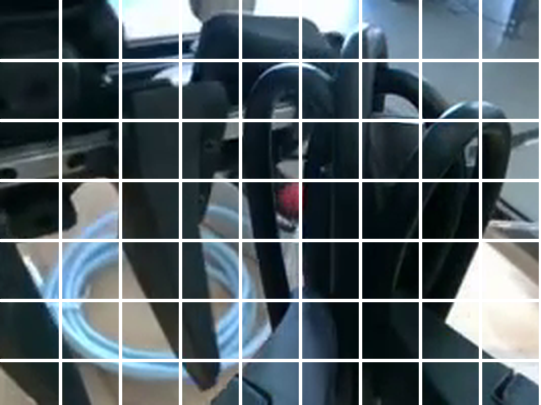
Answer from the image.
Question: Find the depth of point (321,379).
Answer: 2.9 in.

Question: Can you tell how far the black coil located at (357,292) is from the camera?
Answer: 3.9 in.

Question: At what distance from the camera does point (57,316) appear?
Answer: 15.6 in.

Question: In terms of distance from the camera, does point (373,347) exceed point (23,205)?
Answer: Nope.

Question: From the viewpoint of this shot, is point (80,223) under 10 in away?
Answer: Nope.

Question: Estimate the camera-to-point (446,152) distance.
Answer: 3.8 in.

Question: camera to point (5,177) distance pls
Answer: 7.3 in.

